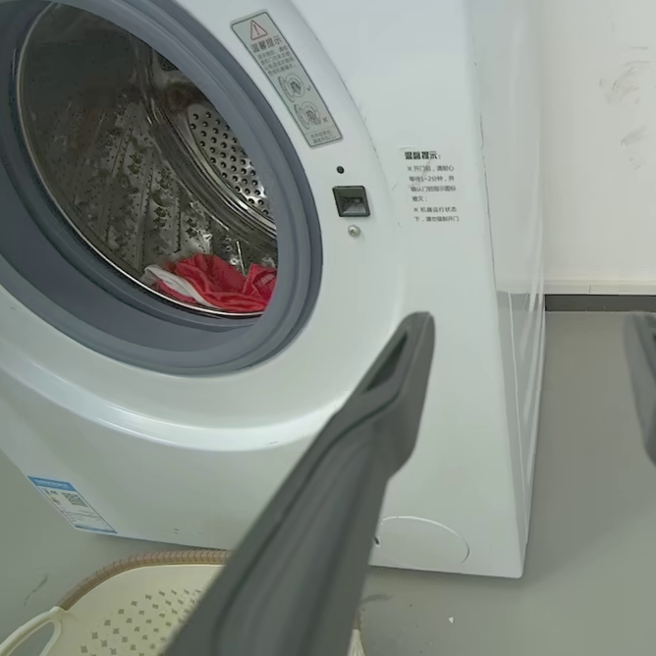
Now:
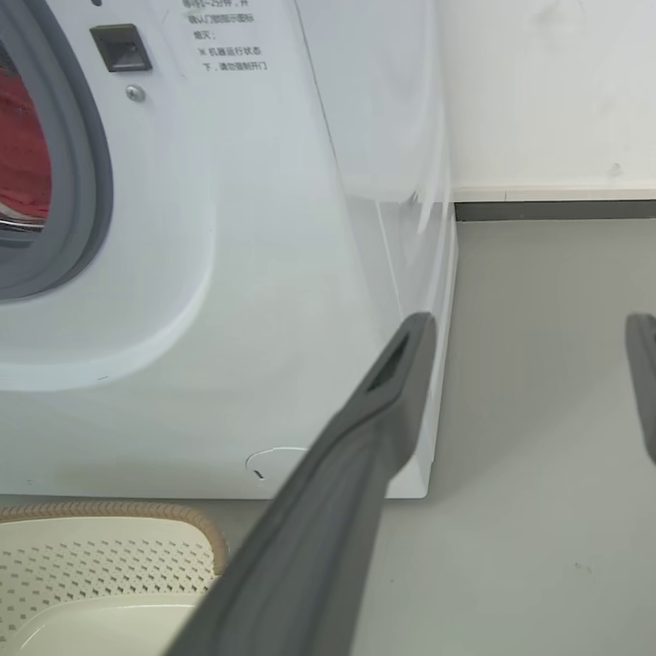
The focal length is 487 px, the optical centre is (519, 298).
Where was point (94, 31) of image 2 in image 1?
[334, 190]
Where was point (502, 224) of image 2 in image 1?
[587, 315]
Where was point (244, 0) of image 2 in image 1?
[451, 177]
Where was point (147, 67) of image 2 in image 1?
[367, 214]
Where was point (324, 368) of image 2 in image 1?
[454, 445]
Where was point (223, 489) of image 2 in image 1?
hidden
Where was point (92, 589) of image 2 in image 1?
hidden
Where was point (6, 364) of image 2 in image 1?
[194, 425]
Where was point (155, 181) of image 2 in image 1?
[352, 291]
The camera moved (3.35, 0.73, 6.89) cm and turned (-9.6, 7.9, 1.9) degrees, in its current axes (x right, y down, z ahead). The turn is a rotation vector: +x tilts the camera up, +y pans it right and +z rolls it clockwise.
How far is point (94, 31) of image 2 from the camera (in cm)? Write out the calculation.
In image 1: (334, 190)
Lens distortion: too large to triangulate
Depth by eye ~ 22.6 cm
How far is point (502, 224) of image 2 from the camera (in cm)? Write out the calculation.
In image 1: (587, 315)
Lens distortion: small
With the camera's turn undone = (587, 315) rotated by (9.6, -7.9, -1.9) degrees = (519, 232)
Disparity in x = 519 - 502 = 17 px
Pixels from centre = 519 - 519 = 0 px
Depth = (focal length * move right - pixels from centre * move ahead) / disparity = (487 * 3.35 - 0 * 6.89) / 17 = (1631.45 - 0) / 17 = 1631.45 / 17 = 96.0 cm
